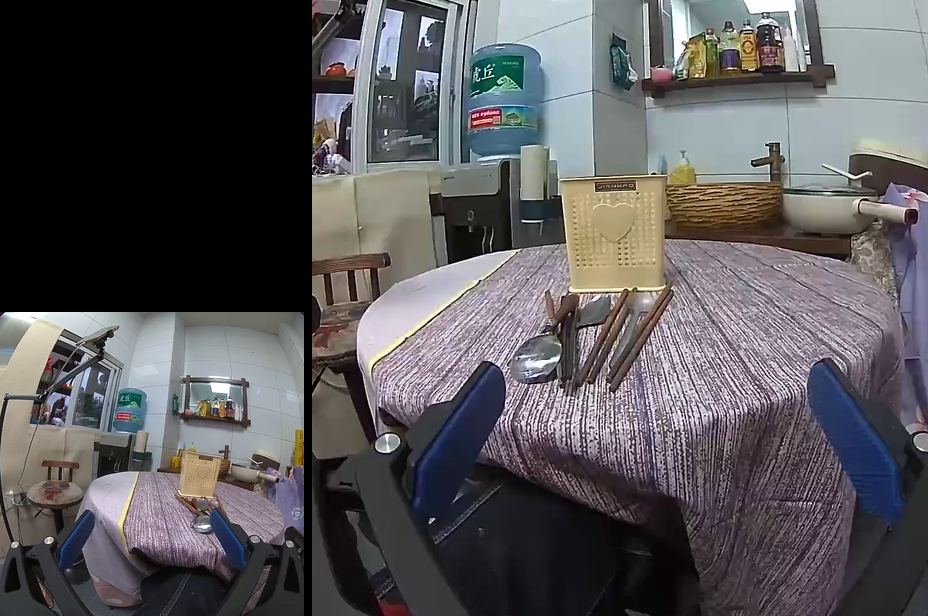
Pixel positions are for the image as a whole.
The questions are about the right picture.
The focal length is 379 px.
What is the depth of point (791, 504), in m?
0.24
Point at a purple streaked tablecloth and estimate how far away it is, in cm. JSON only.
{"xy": [716, 349], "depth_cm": 32.0}
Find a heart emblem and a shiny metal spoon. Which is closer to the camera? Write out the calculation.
Heart emblem: at (614, 232), depth ≈ 49.3 cm
Shiny metal spoon: at (535, 364), depth ≈ 27.8 cm
Compare the depths: 27.8 < 49.3
Answer: shiny metal spoon
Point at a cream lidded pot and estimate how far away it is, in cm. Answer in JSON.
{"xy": [827, 213], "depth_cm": 89.1}
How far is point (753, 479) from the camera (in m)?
0.23
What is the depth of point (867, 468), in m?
0.07
